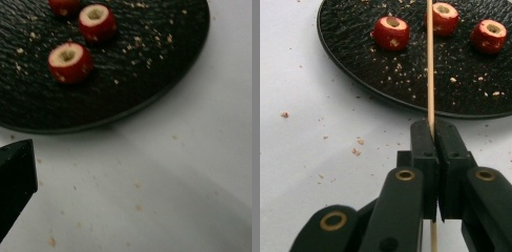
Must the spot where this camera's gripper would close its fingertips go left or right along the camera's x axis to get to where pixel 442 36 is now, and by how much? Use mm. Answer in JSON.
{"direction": "right", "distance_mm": 33}

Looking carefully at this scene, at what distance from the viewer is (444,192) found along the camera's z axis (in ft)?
0.25

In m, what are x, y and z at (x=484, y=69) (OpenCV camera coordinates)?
(0.084, -0.048, 0.187)

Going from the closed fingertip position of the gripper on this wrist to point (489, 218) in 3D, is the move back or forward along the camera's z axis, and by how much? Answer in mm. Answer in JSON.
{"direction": "back", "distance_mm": 59}

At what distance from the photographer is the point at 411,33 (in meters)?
0.21

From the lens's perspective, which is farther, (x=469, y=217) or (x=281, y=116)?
(x=281, y=116)

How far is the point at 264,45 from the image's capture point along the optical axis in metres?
0.19

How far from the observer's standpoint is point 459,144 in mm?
81

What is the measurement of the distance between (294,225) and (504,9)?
271 millimetres

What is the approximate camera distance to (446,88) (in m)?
0.17

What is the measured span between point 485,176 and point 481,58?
160 millimetres

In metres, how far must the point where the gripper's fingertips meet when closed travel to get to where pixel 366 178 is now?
0.05

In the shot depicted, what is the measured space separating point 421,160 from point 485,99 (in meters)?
0.10

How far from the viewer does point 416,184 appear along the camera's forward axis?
6.7 centimetres

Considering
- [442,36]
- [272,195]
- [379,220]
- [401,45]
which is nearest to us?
[379,220]

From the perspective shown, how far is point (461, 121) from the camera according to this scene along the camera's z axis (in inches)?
6.53

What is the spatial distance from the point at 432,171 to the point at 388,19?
0.15m

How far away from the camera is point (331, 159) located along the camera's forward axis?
14.1cm

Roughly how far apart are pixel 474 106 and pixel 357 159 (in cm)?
8.4

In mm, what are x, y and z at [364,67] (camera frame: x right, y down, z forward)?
(-15, -41, 163)

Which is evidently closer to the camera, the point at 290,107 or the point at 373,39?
the point at 290,107

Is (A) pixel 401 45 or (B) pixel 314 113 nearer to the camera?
(B) pixel 314 113

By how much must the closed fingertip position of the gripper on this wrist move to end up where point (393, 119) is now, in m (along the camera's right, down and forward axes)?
(-0.014, -0.012, 0.050)

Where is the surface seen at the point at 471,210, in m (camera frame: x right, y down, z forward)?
(0.026, 0.026, 0.067)

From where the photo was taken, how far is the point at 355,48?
0.584 ft

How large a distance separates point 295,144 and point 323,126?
20 mm

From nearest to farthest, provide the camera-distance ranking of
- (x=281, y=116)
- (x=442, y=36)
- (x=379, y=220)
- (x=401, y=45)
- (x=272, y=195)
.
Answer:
(x=379, y=220) → (x=272, y=195) → (x=281, y=116) → (x=401, y=45) → (x=442, y=36)
